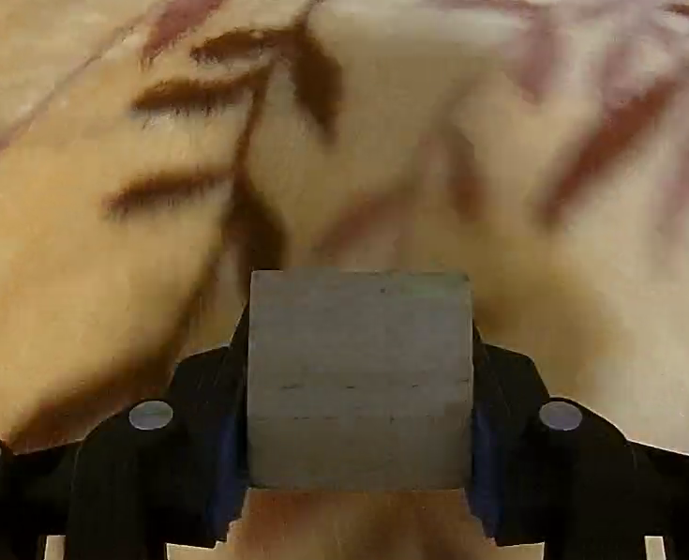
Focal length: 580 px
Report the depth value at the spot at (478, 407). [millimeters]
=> Its depth is about 86 mm.
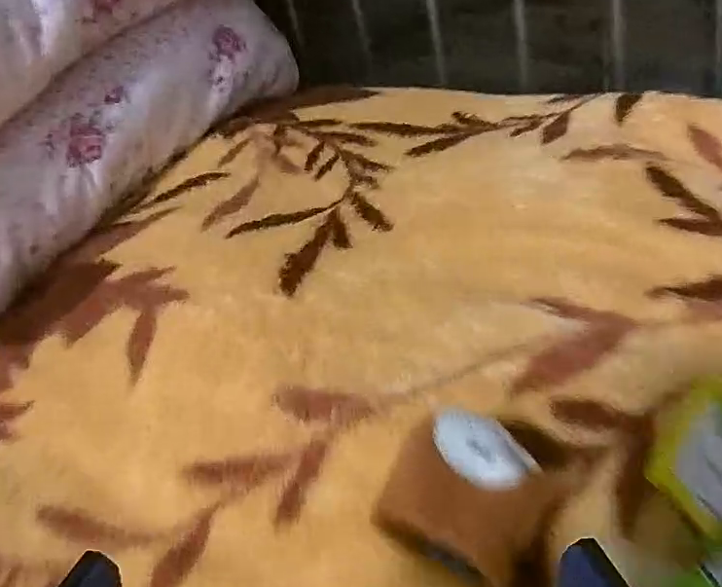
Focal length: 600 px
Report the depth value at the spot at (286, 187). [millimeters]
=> Its depth is about 427 mm.
